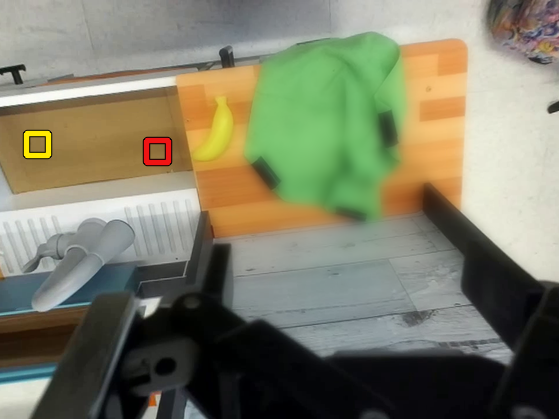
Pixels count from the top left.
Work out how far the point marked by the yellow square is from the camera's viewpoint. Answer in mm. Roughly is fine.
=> 674 mm
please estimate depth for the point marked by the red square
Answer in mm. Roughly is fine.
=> 698 mm
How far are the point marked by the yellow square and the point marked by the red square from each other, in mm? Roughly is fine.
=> 184 mm
